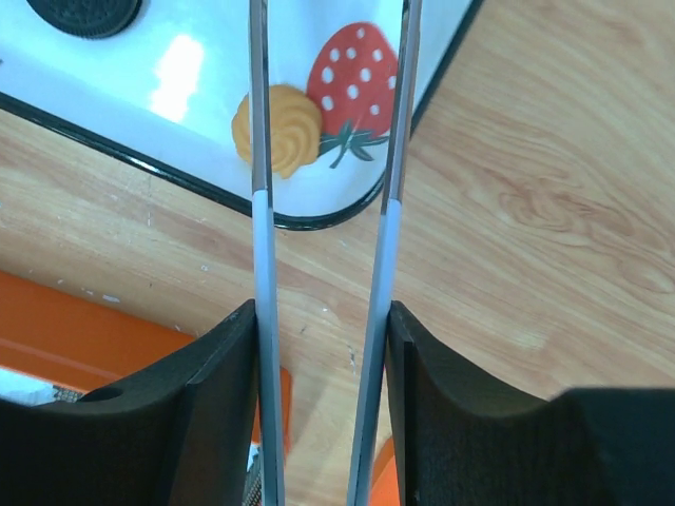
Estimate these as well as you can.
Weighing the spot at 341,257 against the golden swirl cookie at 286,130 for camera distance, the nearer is the golden swirl cookie at 286,130.
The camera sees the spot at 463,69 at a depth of 213 mm.
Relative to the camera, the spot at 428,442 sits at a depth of 79 mm.
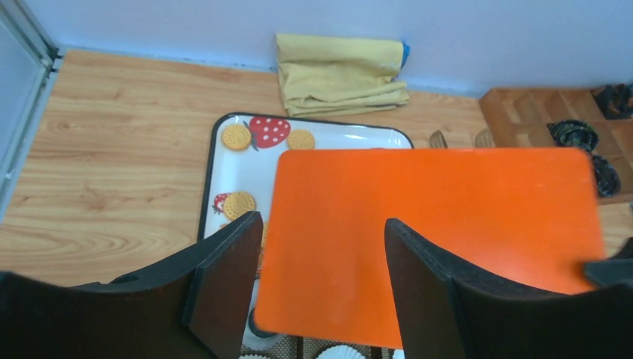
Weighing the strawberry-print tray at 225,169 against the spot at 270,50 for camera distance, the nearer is the strawberry-print tray at 225,169.
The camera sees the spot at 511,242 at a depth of 279 mm.
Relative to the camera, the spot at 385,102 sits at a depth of 609 mm.
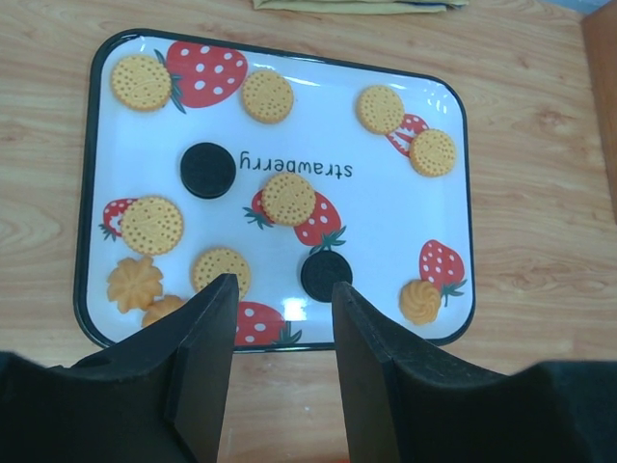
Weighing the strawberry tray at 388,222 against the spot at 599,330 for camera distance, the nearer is the strawberry tray at 388,222.
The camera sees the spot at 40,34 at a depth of 326 mm.
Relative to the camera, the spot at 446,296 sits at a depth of 415 mm.
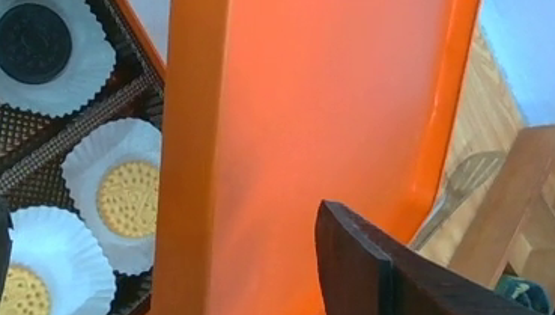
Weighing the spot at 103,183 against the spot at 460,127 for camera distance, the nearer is the spot at 103,183.
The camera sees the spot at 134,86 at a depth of 368 mm.
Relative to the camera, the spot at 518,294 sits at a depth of 577 mm.
